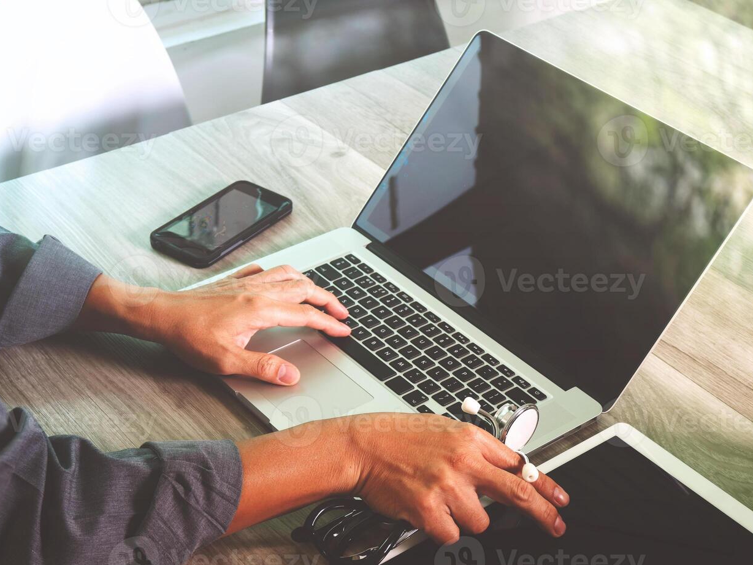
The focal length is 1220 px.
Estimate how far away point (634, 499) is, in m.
0.883
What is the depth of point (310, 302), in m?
1.018
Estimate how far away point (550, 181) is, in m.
1.006
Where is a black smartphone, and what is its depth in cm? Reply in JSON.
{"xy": [220, 224], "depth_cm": 111.8}
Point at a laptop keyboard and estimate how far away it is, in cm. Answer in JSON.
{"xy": [415, 344], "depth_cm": 99.2}
